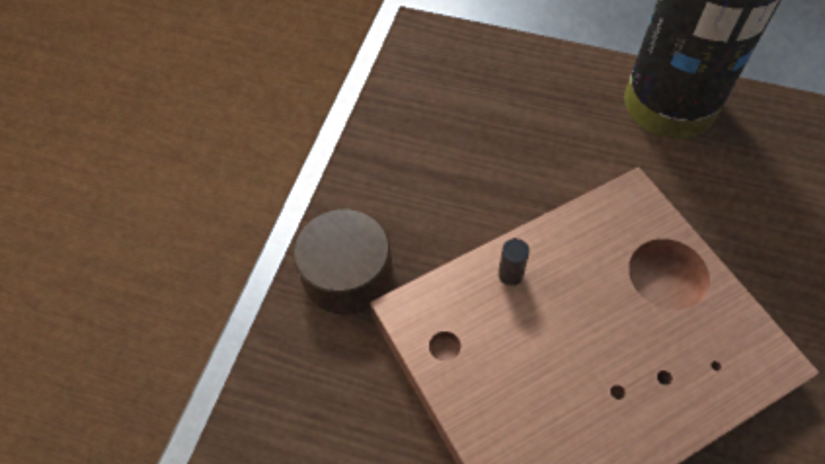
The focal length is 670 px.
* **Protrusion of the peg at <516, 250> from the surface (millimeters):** 23 millimetres
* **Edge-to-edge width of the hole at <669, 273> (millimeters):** 38 millimetres
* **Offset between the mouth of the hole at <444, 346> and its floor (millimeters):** 8 millimetres
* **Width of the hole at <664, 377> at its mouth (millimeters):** 7 millimetres
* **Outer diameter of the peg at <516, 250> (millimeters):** 12 millimetres
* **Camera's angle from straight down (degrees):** 31 degrees
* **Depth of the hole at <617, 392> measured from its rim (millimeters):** 8 millimetres
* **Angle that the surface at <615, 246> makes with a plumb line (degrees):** 90 degrees
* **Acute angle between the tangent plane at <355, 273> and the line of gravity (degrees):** 89 degrees
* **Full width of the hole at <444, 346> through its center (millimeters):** 14 millimetres
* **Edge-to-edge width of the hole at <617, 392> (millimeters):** 7 millimetres
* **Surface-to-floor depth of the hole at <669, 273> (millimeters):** 15 millimetres
